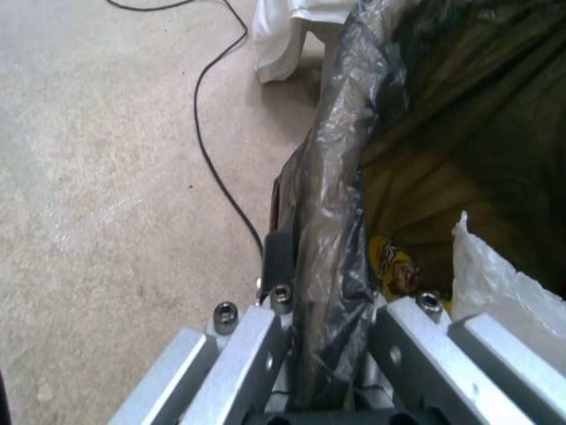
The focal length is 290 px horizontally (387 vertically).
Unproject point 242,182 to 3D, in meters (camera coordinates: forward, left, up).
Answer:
(0.540, 0.073, 0.045)

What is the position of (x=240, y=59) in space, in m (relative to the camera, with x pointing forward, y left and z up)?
(0.759, 0.108, 0.309)

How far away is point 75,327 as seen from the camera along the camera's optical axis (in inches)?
15.05

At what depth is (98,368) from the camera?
1.180 feet

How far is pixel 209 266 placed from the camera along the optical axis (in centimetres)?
44.6

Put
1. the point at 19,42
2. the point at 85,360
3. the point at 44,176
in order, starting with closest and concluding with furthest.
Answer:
1. the point at 85,360
2. the point at 44,176
3. the point at 19,42

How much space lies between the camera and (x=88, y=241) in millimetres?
449

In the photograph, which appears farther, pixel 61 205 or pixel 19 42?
pixel 19 42

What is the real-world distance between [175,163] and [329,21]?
34.0cm

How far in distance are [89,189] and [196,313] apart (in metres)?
0.271

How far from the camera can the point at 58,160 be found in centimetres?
52.0

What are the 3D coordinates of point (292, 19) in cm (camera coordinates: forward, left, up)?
(50.5, -2.0, 25.9)

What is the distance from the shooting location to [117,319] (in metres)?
0.393

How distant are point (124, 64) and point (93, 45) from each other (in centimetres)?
12.0

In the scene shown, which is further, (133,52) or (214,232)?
(133,52)

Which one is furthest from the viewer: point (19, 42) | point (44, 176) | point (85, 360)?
point (19, 42)

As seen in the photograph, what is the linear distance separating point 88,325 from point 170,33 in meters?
0.641

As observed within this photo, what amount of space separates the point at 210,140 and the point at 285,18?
22.8cm

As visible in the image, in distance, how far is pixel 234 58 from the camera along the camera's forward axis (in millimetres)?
757

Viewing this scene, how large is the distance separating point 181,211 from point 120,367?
203 mm

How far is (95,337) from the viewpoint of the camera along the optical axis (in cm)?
37.8

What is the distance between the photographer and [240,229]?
48.7cm

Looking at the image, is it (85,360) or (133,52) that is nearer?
(85,360)
